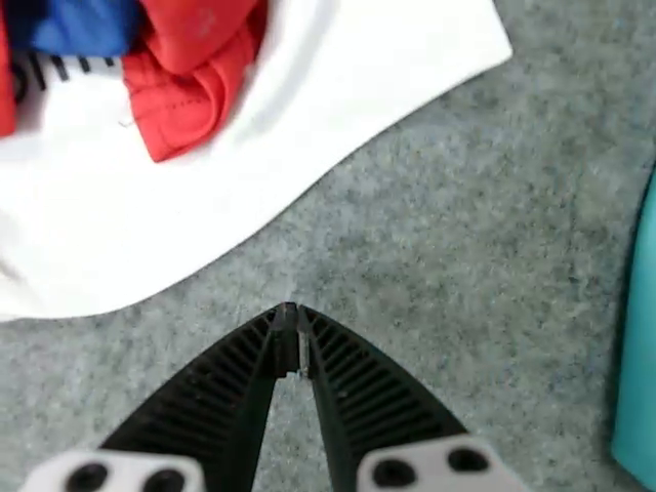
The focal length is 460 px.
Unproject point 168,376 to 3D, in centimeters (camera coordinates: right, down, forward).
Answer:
(-4.5, 4.1, 14.2)

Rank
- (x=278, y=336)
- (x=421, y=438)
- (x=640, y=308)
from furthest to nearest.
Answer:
(x=640, y=308), (x=278, y=336), (x=421, y=438)

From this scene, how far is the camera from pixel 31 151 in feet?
0.417

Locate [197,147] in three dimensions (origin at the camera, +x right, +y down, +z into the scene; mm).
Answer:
(-32, -25, 126)

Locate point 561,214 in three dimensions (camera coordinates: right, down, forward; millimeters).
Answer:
(72, -8, 138)

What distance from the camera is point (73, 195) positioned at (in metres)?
0.129

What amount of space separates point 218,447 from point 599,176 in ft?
0.412

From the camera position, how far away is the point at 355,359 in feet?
0.341

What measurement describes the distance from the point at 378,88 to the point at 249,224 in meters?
0.051

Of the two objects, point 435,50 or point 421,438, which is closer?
point 421,438

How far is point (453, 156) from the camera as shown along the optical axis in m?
0.135

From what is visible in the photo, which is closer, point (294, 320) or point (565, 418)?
point (294, 320)

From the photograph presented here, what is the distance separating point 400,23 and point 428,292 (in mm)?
76

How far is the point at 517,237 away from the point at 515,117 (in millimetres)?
35

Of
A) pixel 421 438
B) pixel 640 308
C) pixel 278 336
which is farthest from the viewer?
pixel 640 308

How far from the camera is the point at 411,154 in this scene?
5.28 inches

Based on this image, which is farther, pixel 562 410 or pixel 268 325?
pixel 562 410

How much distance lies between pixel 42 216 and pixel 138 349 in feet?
0.152

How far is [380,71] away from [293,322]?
7.1 cm

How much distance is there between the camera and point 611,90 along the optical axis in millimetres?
133

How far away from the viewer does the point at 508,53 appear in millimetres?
129

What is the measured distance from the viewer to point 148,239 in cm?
13.1

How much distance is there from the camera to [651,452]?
0.444ft
